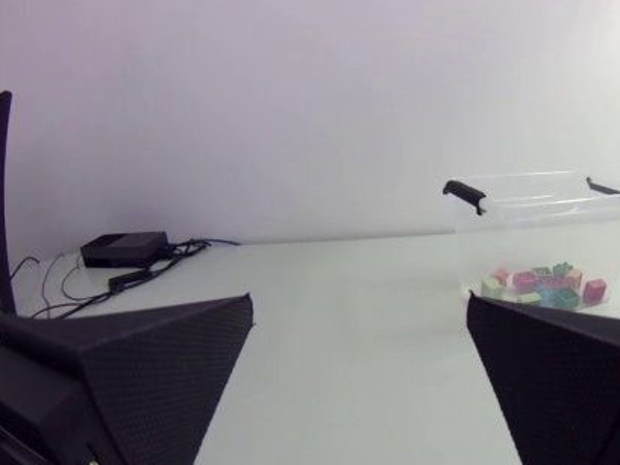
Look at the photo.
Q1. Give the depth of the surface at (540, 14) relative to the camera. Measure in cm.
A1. 56.0 centimeters.

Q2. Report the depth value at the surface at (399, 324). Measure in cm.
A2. 44.8 centimeters.

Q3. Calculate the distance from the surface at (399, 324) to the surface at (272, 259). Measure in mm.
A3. 357 millimeters.

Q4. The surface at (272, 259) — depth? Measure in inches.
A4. 28.9 inches.

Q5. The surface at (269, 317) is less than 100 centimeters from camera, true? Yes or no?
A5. Yes.

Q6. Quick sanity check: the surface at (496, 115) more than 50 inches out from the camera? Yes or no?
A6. No.

